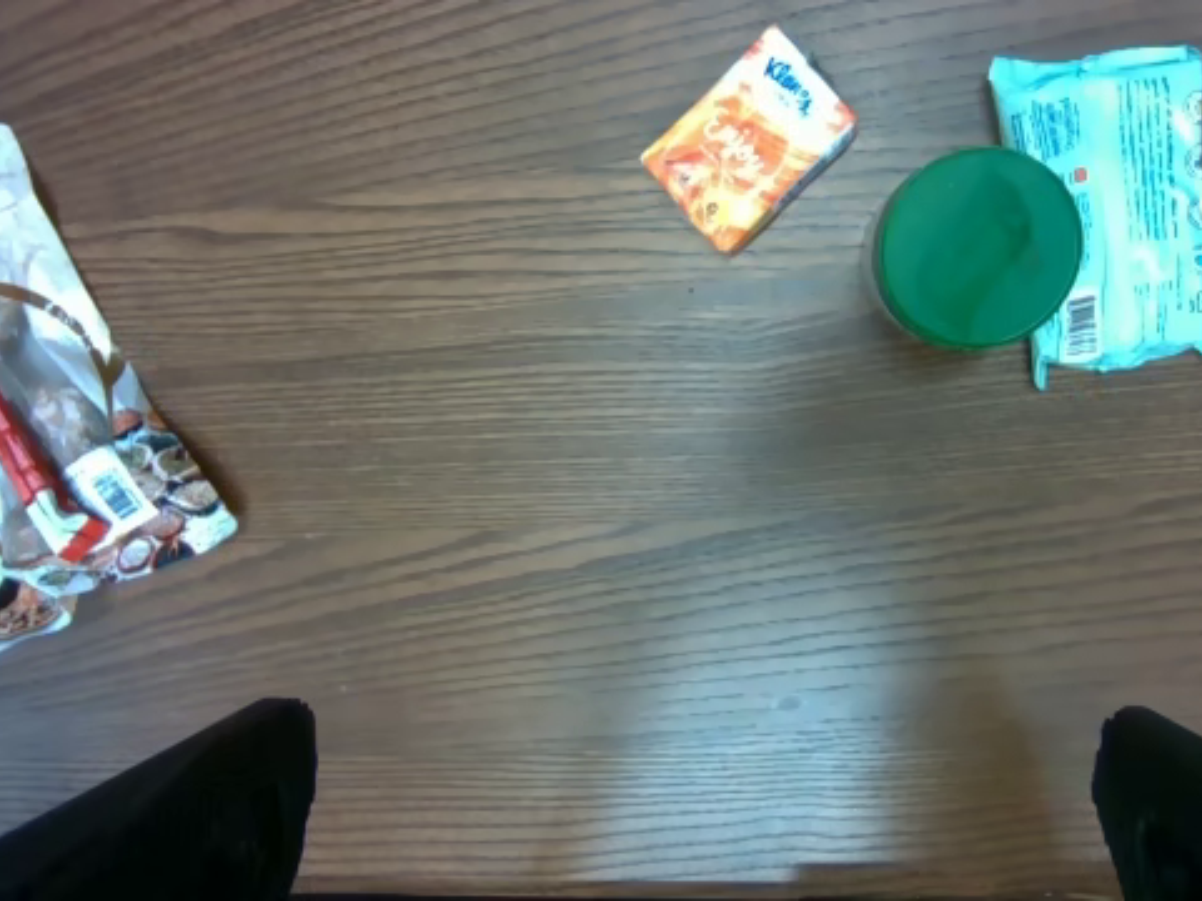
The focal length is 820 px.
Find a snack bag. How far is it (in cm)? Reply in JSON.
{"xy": [71, 499], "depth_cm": 38.4}
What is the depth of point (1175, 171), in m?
0.303
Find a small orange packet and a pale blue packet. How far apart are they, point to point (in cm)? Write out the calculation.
Small orange packet: at (760, 136), depth ≈ 32.0 cm
Pale blue packet: at (1100, 113), depth ≈ 30.1 cm
Offset in the image plane ≈ 12.6 cm
Depth offset = 32.0 - 30.1 = 1.9 cm
Distance = sqrt(offset in the image plane^2 + depth offset^2) = sqrt(12.6^2 + 1.9^2) = 12.7 cm
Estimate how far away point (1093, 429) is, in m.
0.351
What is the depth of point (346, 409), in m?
0.393
